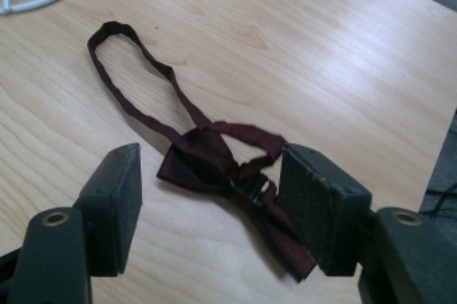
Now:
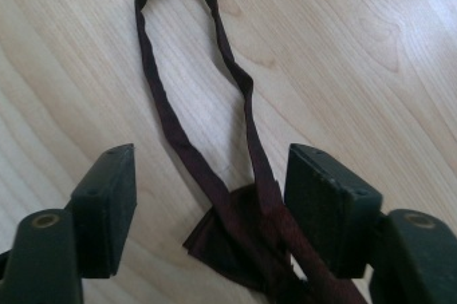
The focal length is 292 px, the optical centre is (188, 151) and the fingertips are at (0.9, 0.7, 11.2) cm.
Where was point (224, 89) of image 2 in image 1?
[158, 82]
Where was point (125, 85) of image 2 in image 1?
[92, 95]
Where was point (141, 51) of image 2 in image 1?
[99, 74]
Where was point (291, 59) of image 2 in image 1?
[196, 57]
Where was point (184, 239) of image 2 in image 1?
[156, 173]
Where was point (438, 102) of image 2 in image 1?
[301, 58]
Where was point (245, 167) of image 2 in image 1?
[187, 122]
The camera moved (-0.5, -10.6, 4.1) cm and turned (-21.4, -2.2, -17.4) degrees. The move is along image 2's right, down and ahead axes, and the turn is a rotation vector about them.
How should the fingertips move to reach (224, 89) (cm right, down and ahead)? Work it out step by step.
Same point in image 1: (158, 82)
Lens distortion: small
With the camera's turn undone = (158, 82) rotated by (21.4, 2.2, 17.4) degrees = (209, -55)
Parallax in y = -55 - 89 = -144 px
Pixels from centre = -55 - 151 = -206 px
Depth = (focal length * move down - pixels from centre * move ahead) / parallax = (292 * (-10.6) - (-206) * 4.1) / (-144) = (-3095.2 - (-844.6)) / (-144) = -2250.6 / (-144) = 15.6 cm
Right of the camera = (x - centre x) * depth / focal length = (224 - 188) * 15.6 / 292 = 1.9 cm
Down from the camera = (y - centre y) * depth / focal length = (89 - 151) * 15.6 / 292 = -3.3 cm
Offset = (right, down, depth) - fingertips = (1.9, -3.3, 15.6) - (0.9, 0.7, 11.2) = (1.0, -4.0, 4.4) cm
Would closing now pinch that exact spot? no
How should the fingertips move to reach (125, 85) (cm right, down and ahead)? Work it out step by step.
Same point in image 1: (92, 95)
Lens distortion: small
With the camera's turn undone = (92, 95) rotated by (21.4, 2.2, 17.4) degrees = (131, -61)
Parallax in y = -61 - 85 = -146 px
Pixels from centre = -61 - 151 = -212 px
Depth = (focal length * move down - pixels from centre * move ahead) / parallax = (292 * (-10.6) - (-212) * 4.1) / (-146) = (-3095.2 - (-869.2)) / (-146) = -2226 / (-146) = 15.2 cm
Right of the camera = (x - centre x) * depth / focal length = (125 - 188) * 15.2 / 292 = -3.3 cm
Down from the camera = (y - centre y) * depth / focal length = (85 - 151) * 15.2 / 292 = -3.4 cm
Offset = (right, down, depth) - fingertips = (-3.3, -3.4, 15.2) - (0.9, 0.7, 11.2) = (-4.2, -4.1, 4.0) cm
Would closing now pinch that exact spot? no
